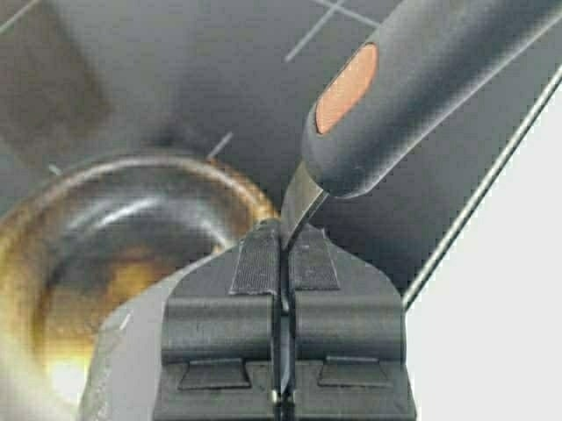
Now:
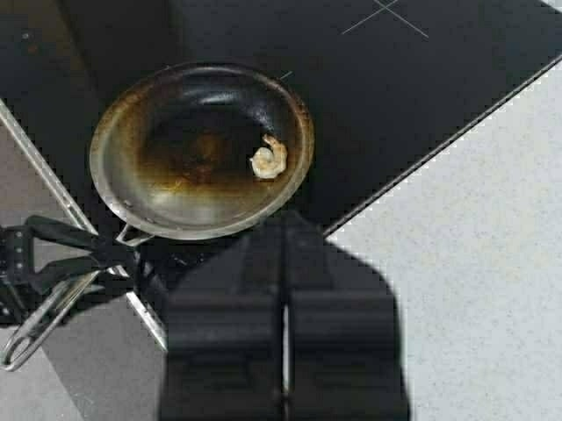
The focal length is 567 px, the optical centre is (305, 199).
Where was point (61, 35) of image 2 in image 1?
out of view
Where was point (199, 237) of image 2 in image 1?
out of view
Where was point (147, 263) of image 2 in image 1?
out of view
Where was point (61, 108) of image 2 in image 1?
out of view
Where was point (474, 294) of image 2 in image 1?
out of view
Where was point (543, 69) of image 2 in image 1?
out of view
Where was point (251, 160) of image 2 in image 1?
hidden
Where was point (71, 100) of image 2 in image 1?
out of view
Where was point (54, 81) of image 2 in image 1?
out of view
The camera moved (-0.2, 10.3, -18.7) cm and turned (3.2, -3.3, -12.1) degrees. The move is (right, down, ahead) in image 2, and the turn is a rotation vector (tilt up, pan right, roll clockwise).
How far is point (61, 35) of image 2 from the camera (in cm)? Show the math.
Same point in image 1: out of view, so can't triangulate
Depth ≈ 61.3 cm
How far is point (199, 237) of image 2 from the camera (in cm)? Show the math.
Same point in image 1: out of view, so can't triangulate
Depth ≈ 47.3 cm
